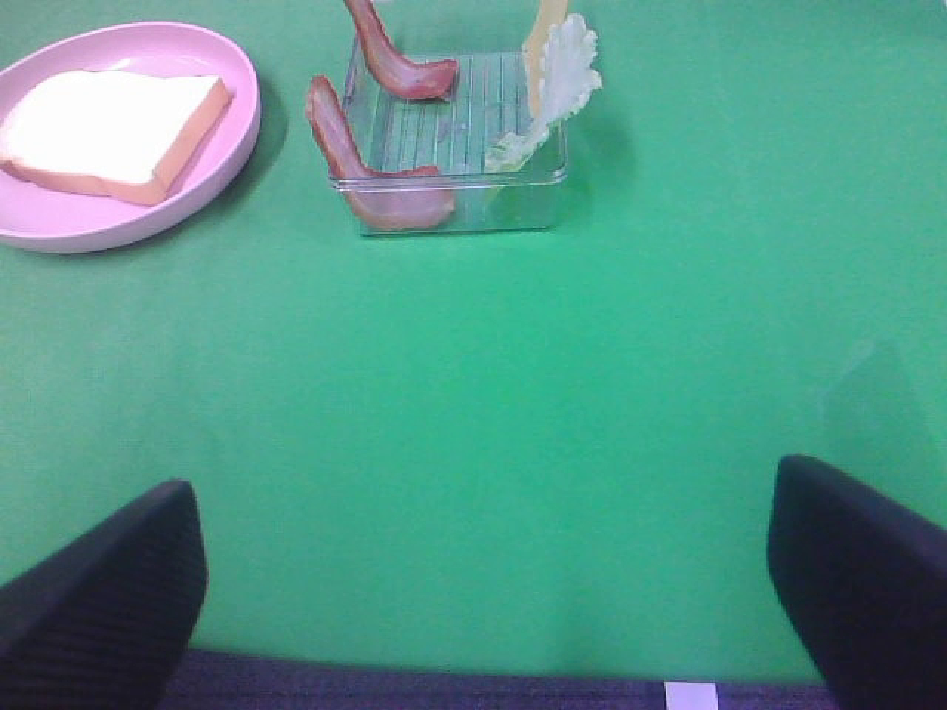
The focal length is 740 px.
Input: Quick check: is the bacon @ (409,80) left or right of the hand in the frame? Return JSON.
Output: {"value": "left"}
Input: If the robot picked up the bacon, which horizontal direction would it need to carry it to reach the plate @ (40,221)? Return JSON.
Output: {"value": "left"}
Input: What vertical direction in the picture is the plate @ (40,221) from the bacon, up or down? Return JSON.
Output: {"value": "down"}
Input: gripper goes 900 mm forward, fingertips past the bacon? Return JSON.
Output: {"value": true}
